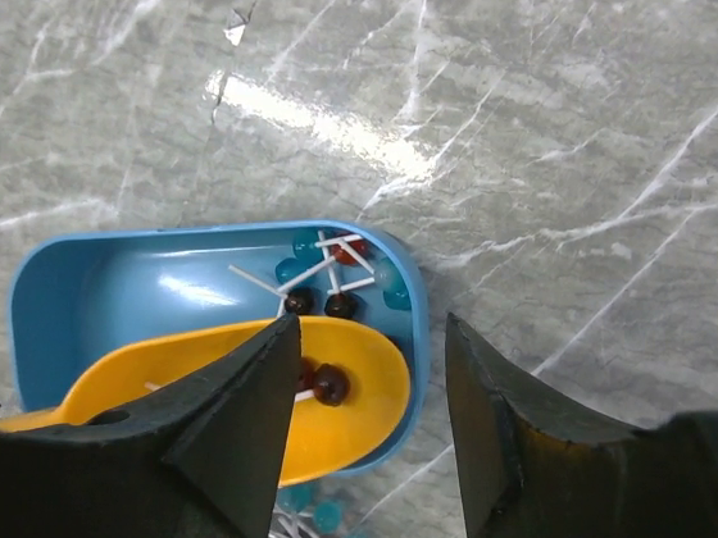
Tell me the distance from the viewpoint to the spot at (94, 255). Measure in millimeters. 256 mm.
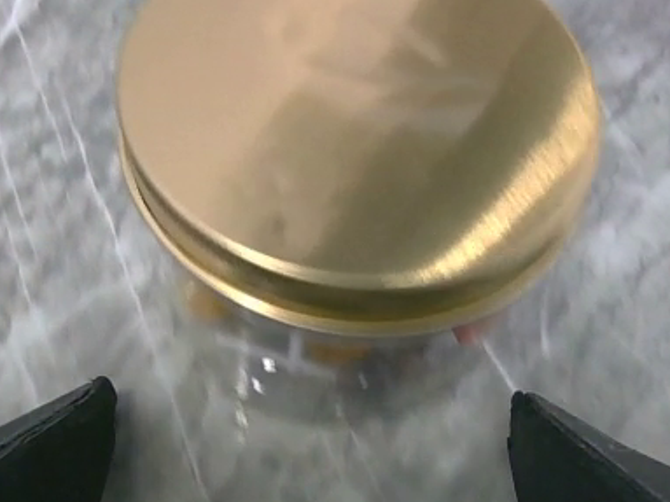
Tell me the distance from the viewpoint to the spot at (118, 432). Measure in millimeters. 149 mm.
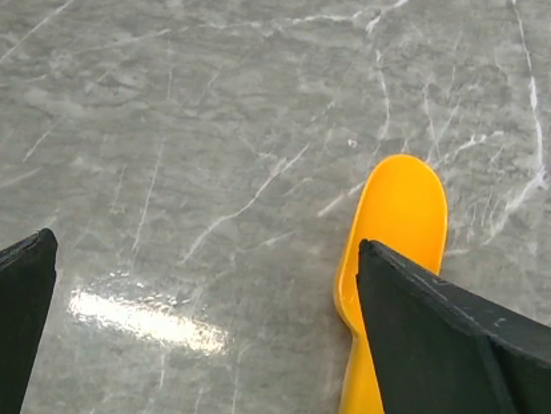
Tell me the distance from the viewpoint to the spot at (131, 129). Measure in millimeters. 383 mm.
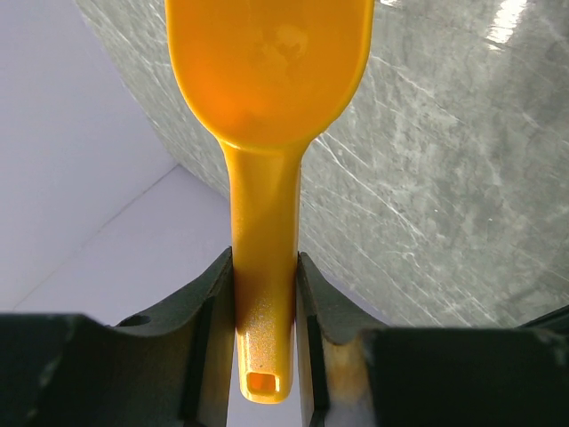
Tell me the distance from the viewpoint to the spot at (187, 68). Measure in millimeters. 95 mm.
